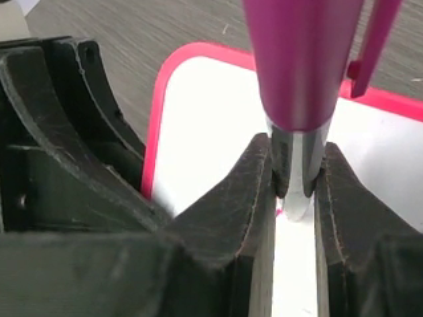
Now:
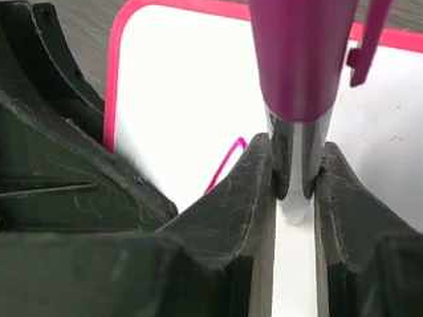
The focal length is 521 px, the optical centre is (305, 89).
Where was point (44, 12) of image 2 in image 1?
[87, 50]
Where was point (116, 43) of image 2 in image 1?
[161, 91]
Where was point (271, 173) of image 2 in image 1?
on the gripper
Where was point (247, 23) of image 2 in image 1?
hidden
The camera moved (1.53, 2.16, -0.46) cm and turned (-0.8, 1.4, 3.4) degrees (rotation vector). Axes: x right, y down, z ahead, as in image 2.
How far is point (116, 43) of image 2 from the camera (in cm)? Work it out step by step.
Match in image 1: (161, 91)
Lens distortion: small
Corrected for the turn = (161, 91) rotated by (0.8, -1.4, -3.4) degrees = (147, 93)
Parallax in y = 93 - 43 = 50 px
Pixels from centre = 93 - 89 = 4 px
Depth = (focal length * move down - pixels from centre * move ahead) / parallax = (521 * 2.16 - 4 * (-0.46)) / 50 = (1125.36 - (-1.84)) / 50 = 1127.2 / 50 = 22.5 cm
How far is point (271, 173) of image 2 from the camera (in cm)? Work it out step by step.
Match in image 1: it moves with the camera, so can't triangulate
Depth by eye ~ 11.6 cm
